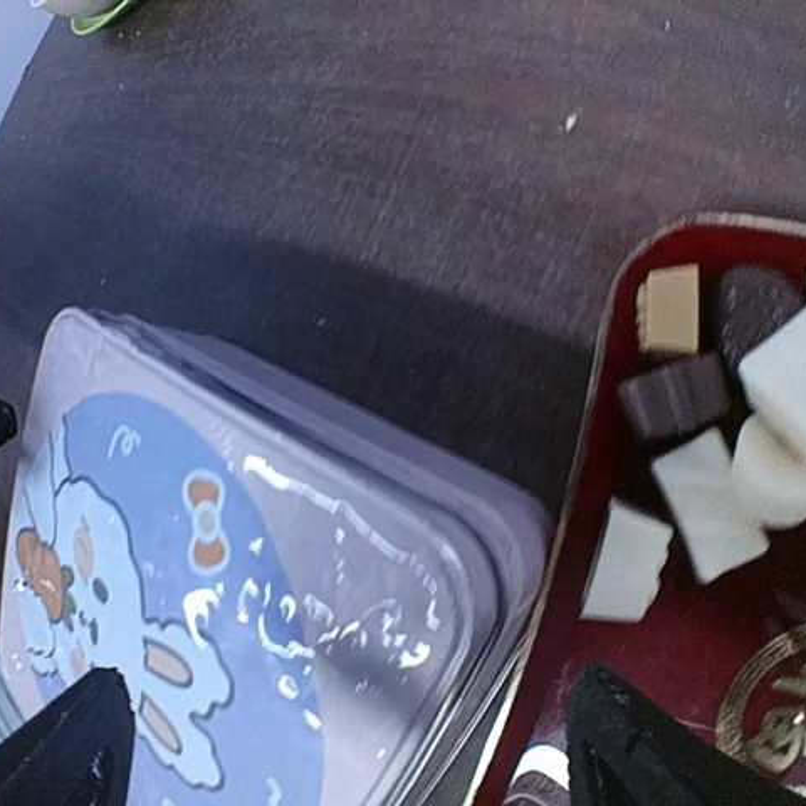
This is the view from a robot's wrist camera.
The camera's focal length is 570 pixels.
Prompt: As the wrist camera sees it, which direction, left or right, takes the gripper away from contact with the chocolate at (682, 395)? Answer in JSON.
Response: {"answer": "left"}

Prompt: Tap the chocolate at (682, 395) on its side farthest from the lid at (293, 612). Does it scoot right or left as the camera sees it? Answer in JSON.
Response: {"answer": "left"}

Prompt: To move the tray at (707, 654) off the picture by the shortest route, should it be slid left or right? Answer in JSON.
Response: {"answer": "right"}

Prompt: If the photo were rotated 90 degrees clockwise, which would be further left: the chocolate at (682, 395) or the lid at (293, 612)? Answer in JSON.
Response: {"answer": "the lid"}

